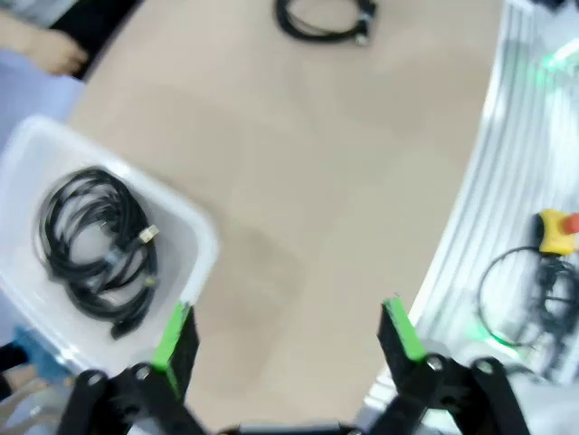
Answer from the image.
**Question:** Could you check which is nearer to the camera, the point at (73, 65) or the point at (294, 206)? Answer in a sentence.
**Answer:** Of the two, the point at (73, 65) and the point at (294, 206), the one nearest the camera is the point at (294, 206).

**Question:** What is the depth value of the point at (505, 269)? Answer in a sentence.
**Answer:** In camera coordinates, the point at (505, 269) has a depth of 51.9cm.

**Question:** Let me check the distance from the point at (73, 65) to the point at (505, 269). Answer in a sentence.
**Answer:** Measured point to point, the point at (73, 65) and the point at (505, 269) are 98.9cm apart.

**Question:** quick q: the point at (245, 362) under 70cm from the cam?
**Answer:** Yep.

